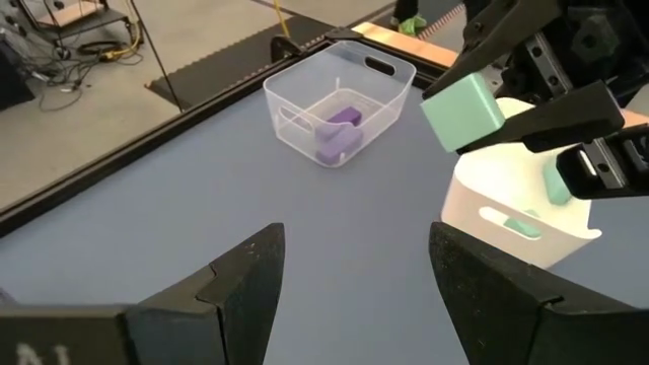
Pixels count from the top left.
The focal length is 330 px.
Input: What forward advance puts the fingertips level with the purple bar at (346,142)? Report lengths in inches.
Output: Close to 12.3 in.
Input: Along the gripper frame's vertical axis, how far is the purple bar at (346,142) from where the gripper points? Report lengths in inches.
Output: You'd move 1.4 in down.
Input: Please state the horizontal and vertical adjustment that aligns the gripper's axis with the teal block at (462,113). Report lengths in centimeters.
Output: You'd move 5.9 cm right and 3.3 cm up.
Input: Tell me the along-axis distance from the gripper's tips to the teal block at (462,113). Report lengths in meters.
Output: 0.073 m in the pointing direction.
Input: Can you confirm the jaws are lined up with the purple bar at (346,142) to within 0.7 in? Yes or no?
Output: no
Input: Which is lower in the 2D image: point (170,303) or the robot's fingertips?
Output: In the 2D image, point (170,303) appears lower than the robot's fingertips.
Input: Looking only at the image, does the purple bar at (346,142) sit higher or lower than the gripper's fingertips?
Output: In the image, the purple bar at (346,142) appears higher than the gripper's fingertips.
